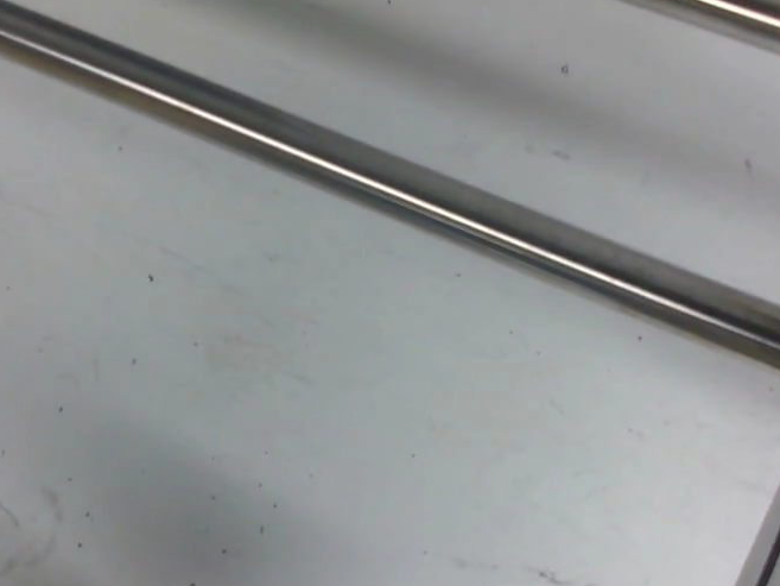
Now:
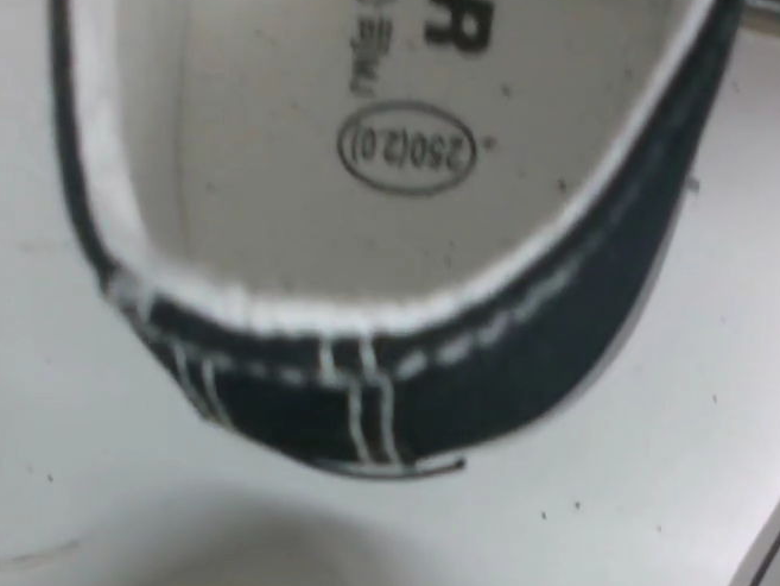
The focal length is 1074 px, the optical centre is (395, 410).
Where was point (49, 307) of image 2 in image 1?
out of view
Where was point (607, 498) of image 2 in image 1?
out of view
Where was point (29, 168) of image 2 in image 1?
[486, 499]
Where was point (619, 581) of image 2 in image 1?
out of view
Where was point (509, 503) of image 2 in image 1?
out of view
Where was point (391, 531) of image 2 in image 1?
out of view
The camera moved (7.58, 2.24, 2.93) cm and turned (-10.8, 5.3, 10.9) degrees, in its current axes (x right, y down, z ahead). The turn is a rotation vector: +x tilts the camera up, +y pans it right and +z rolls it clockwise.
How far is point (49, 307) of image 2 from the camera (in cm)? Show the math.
Same point in image 1: out of view, so can't triangulate
Depth by eye ≈ 23.2 cm
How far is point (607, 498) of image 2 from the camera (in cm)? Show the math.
Same point in image 1: out of view, so can't triangulate
Depth by eye ≈ 22.0 cm
